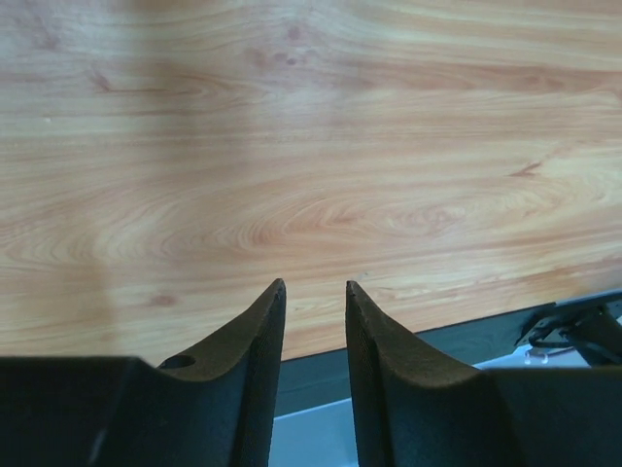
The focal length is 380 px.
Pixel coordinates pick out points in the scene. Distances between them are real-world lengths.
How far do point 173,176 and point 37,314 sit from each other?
126 mm

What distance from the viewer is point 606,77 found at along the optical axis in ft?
0.74

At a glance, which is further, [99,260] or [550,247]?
[550,247]

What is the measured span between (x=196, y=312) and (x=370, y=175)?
151 millimetres

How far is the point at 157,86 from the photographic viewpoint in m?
0.15

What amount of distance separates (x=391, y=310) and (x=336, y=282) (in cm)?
8.5

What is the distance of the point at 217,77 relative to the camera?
157mm

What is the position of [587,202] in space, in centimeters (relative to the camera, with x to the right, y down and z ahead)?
(23.2, -2.9, 32.2)

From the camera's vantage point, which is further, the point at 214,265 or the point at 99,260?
the point at 214,265

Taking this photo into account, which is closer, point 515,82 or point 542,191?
point 515,82

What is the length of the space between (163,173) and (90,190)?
0.03 meters

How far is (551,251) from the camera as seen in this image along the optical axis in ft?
1.20

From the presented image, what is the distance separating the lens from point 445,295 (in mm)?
360

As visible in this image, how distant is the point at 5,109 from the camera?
5.59 inches

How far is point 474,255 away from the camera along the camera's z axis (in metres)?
0.33

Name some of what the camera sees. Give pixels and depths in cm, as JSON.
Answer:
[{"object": "black mat", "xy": [447, 336], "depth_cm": 42.8}]

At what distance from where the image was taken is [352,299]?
123 mm

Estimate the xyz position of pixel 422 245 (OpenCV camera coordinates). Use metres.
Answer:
(0.080, 0.007, 0.290)
